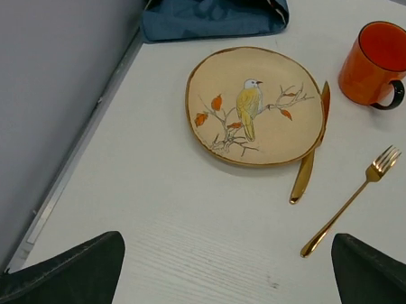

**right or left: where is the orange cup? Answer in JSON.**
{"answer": "right"}

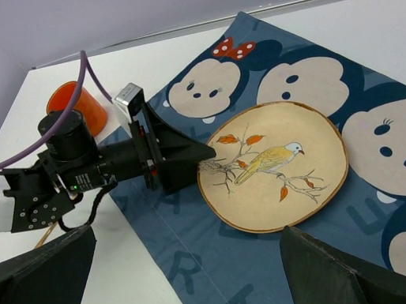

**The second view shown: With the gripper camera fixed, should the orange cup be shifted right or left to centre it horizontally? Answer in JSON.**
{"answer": "right"}

